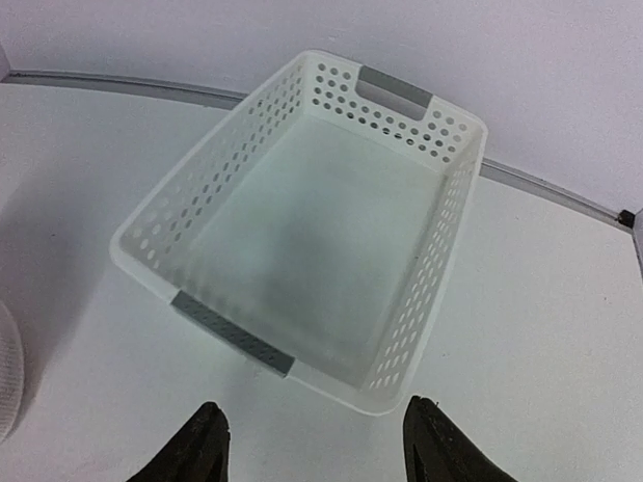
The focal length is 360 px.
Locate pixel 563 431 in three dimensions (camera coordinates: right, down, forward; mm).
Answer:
(233, 182, 254)

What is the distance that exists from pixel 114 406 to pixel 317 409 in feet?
0.536

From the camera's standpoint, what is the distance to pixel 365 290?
311mm

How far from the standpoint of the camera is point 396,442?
9.70 inches

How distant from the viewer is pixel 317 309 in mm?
298

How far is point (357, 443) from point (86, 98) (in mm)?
546

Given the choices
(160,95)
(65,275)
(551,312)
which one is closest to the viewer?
(65,275)

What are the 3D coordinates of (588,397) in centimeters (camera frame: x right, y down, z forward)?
(27.6, 16.1, 27.3)

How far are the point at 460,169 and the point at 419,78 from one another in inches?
4.83

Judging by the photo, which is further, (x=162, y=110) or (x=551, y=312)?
(x=162, y=110)

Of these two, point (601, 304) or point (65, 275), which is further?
point (601, 304)

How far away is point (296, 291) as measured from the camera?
304 millimetres

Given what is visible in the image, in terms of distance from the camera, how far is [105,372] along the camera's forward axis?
0.244 m

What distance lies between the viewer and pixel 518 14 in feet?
0.914

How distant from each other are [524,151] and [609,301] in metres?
0.225

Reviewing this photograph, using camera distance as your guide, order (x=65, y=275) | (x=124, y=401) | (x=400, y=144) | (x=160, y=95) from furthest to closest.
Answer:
(x=160, y=95) → (x=400, y=144) → (x=65, y=275) → (x=124, y=401)

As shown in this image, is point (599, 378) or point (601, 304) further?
point (601, 304)

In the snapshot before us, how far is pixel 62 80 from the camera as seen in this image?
45.2cm

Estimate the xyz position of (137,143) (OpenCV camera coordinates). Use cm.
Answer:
(-21.7, -11.5, 37.4)

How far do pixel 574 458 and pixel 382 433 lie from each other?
8.13 inches

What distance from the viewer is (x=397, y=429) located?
252mm

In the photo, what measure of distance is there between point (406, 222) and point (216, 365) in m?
0.224

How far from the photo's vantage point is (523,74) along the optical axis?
0.332 metres
